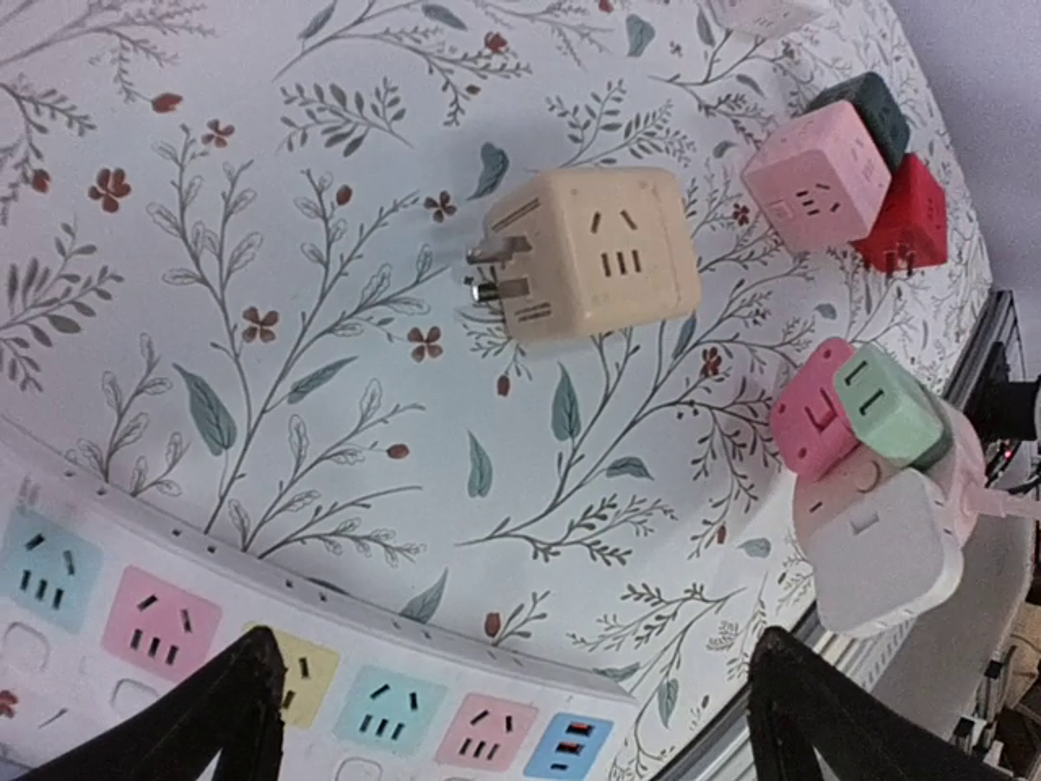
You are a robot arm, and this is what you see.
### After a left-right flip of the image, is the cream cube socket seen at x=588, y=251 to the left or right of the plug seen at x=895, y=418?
Right.

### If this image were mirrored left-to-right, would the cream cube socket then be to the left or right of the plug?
Right.

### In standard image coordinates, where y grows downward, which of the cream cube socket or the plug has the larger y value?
The plug.

